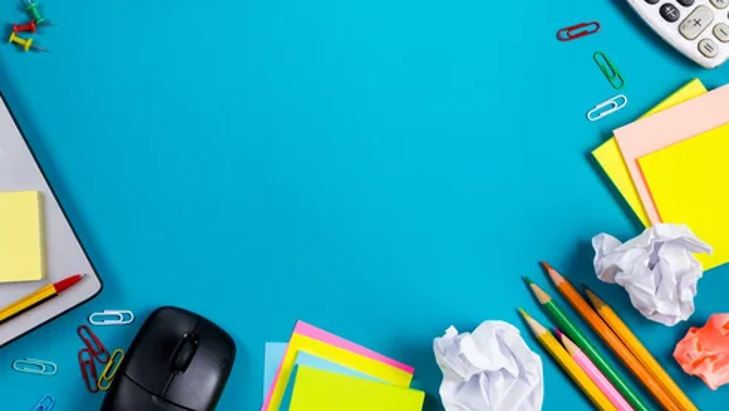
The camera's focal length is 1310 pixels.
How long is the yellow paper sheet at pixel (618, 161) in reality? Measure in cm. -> 7.9
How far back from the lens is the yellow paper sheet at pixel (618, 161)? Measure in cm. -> 77.3
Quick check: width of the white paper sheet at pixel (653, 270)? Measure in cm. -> 6.4
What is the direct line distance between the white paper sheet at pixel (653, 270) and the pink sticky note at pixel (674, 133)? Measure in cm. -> 8.6
